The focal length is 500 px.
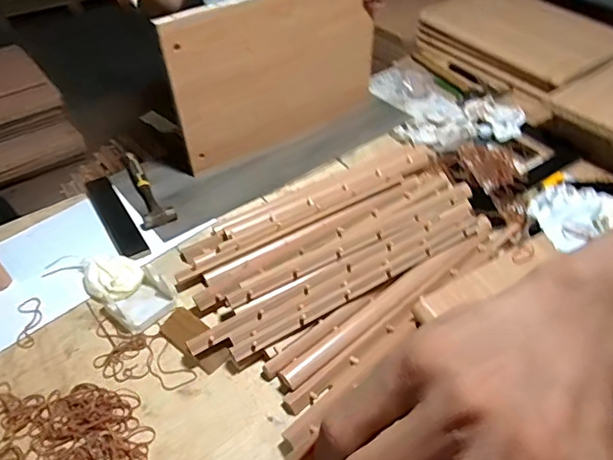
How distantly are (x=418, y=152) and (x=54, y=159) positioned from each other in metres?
1.847

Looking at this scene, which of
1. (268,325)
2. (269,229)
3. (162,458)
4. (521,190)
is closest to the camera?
(162,458)

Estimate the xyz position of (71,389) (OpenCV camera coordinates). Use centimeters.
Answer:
(-40.2, 27.6, 86.4)

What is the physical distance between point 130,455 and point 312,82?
0.994m

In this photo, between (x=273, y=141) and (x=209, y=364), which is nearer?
(x=209, y=364)

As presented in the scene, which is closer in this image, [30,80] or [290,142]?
[290,142]

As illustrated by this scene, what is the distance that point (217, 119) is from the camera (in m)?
1.242

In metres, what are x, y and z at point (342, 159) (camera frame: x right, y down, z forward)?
(0.098, -0.183, 1.356)

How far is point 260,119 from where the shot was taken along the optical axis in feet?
4.327

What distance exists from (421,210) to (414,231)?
2.98 inches

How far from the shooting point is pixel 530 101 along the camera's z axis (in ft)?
5.018

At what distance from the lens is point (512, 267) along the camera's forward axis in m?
0.943

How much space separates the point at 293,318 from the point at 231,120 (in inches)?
22.92

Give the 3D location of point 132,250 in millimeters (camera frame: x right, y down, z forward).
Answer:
(-366, 47, 1085)

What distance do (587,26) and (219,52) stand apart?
1.253 metres

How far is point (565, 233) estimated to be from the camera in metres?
1.000

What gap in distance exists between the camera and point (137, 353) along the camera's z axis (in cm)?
91.8

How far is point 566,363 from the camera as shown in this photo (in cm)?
15.2

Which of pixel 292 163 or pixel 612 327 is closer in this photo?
pixel 612 327

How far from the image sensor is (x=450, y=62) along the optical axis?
175.4cm

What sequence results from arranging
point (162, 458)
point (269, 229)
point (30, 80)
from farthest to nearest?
point (30, 80) > point (269, 229) > point (162, 458)

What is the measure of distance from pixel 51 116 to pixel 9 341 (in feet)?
5.500

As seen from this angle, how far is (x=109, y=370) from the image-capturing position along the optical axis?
0.891 m
